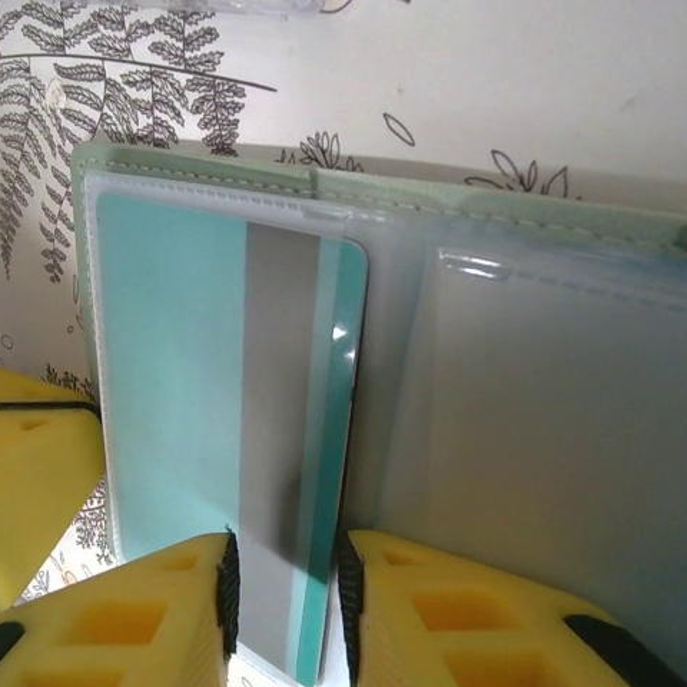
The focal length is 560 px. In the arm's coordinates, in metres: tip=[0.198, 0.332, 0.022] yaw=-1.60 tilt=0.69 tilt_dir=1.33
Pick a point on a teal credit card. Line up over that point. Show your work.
Teal credit card: at (223, 431)
Going straight down, the gripper lands at: (299, 548)
Offset right in the picture ≈ -0.016 m
Offset up in the picture ≈ 0.018 m
Picture right, in the arm's axes = (cos(yaw), sin(yaw)) = (cos(-1.60), sin(-1.60)) = (-0.029, -1.000)
Picture up, in the arm's axes = (-sin(yaw), cos(yaw)) = (1.000, -0.029)
Move = offset right × picture right + offset up × picture up = -0.016 × (-0.029, -1.000) + 0.018 × (1.000, -0.029) = (0.018, 0.015) m
New position = tip + move = (0.198, 0.332) + (0.018, 0.015) = (0.216, 0.347) m
Distance to move = √(0.018² + 0.015²) = 0.023 m
Lined up to begin with (within 0.02 m)? 0.023 ≥ 0.02, so no
